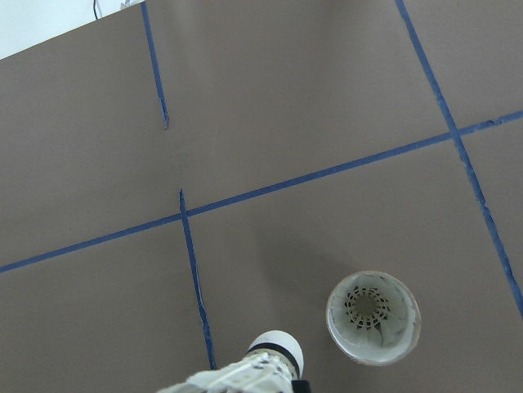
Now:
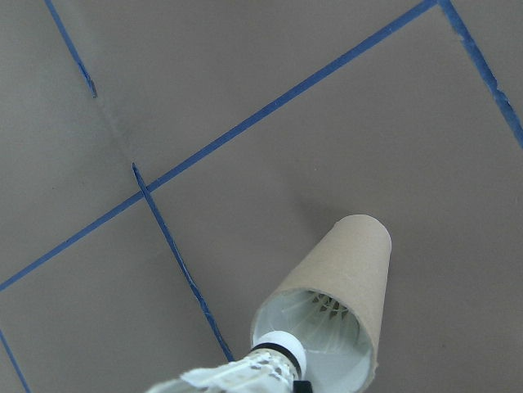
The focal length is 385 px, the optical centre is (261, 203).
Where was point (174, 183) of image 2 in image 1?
[213, 214]
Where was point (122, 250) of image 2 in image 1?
[142, 261]
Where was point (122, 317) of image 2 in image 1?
[118, 324]
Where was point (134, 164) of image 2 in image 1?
[181, 190]
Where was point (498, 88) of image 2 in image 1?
[486, 205]
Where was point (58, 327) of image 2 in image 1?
[43, 323]
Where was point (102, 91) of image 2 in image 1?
[174, 126]
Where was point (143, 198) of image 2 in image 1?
[179, 220]
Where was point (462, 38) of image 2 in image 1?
[465, 165]
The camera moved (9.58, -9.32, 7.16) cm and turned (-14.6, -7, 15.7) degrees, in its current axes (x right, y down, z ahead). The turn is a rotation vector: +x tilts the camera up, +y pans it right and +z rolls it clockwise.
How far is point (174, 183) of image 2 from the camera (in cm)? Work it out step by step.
Match in image 1: (213, 214)
Lens distortion: small
With the camera's turn undone = (213, 214) rotated by (14.6, 7, -15.7) degrees = (251, 122)
Disparity in x = 251 − 174 = 77 px
Pixels from centre = 251 − 261 = -10 px
Depth = (focal length × move right − pixels from centre × move ahead) ÷ disparity = (385 × 9.58 − (-10) × 7.16) ÷ 77 = (3688.3 − (-71.6)) ÷ 77 = 3759.9 ÷ 77 = 48.8 cm
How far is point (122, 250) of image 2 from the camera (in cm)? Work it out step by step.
Match in image 1: (142, 261)
Lens distortion: small
With the camera's turn undone = (142, 261) rotated by (14.6, 7, -15.7) degrees = (199, 186)
Disparity in x = 199 − 122 = 77 px
Pixels from centre = 199 − 261 = -62 px
Depth = (focal length × move right − pixels from centre × move ahead) ÷ disparity = (385 × 9.58 − (-62) × 7.16) ÷ 77 = (3688.3 − (-443.92)) ÷ 77 = 4132.22 ÷ 77 = 53.7 cm
